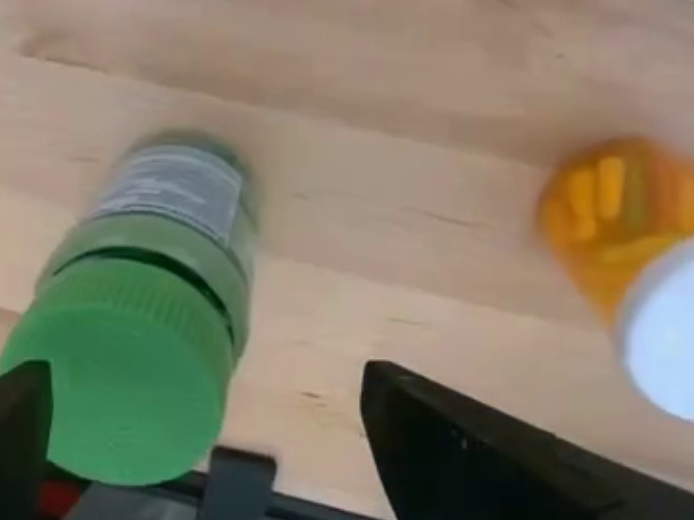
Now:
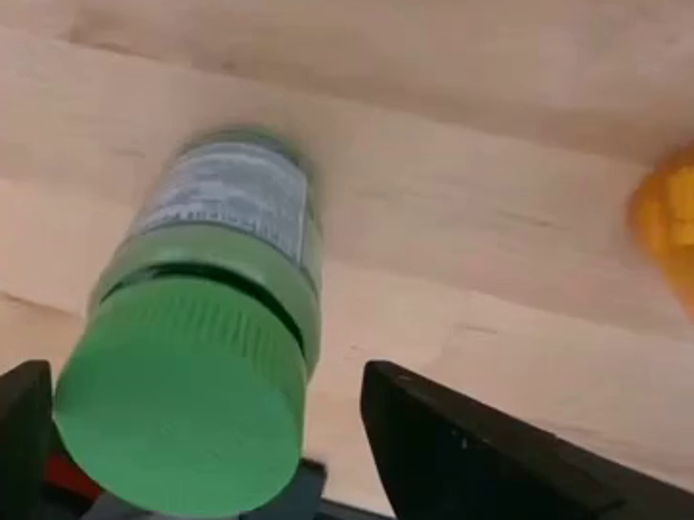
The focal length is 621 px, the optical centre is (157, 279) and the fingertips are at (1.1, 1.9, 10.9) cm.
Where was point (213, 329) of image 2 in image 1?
[146, 307]
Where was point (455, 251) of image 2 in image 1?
[382, 247]
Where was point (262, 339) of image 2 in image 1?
[192, 318]
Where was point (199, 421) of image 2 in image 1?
[133, 389]
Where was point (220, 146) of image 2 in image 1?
[161, 148]
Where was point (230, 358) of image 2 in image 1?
[161, 335]
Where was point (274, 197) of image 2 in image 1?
[209, 192]
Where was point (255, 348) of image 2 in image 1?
[184, 321]
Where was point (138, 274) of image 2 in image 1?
[77, 257]
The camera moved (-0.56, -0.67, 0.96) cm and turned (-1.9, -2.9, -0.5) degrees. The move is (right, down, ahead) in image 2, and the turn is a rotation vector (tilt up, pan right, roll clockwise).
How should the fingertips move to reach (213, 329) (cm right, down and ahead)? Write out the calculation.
Match in image 1: (146, 307)
Lens distortion: small
Corrected for the turn = (146, 307) rotated by (1.9, 2.9, 0.5) degrees = (177, 286)
Parallax in y = 286 - 329 = -43 px
Pixels from centre = 286 - 279 = 7 px
Depth = (focal length * move down - pixels from centre * move ahead) / parallax = (621 * (-0.67) - 7 * 0.96) / (-43) = (-416.07 - 6.72) / (-43) = -422.79 / (-43) = 9.8 cm
Right of the camera = (x - centre x) * depth / focal length = (213 - 157) * 9.8 / 621 = 0.9 cm
Down from the camera = (y - centre y) * depth / focal length = (329 - 279) * 9.8 / 621 = 0.8 cm
From the fingertips = (right, down, depth) - fingertips = (0.9, 0.8, 9.8) - (1.1, 1.9, 10.9) = (-0.2, -1.1, -1.1) cm
Would closing now pinch that exact spot? maybe
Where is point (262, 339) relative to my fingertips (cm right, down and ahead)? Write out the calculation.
Match in image 1: (192, 318)
Lens distortion: small
Corrected for the turn = (192, 318) rotated by (1.9, 2.9, 0.5) degrees = (223, 298)
Parallax in y = 298 - 339 = -41 px
Pixels from centre = 298 - 279 = 19 px
Depth = (focal length * move down - pixels from centre * move ahead) / parallax = (621 * (-0.67) - 19 * 0.96) / (-41) = (-416.07 - 18.24) / (-41) = -434.31 / (-41) = 10.6 cm
Right of the camera = (x - centre x) * depth / focal length = (262 - 157) * 10.6 / 621 = 1.8 cm
Down from the camera = (y - centre y) * depth / focal length = (339 - 279) * 10.6 / 621 = 1.0 cm
From the fingertips = (right, down, depth) - fingertips = (1.8, 1.0, 10.6) - (1.1, 1.9, 10.9) = (0.7, -0.9, -0.3) cm
Would closing now pinch that exact spot? yes
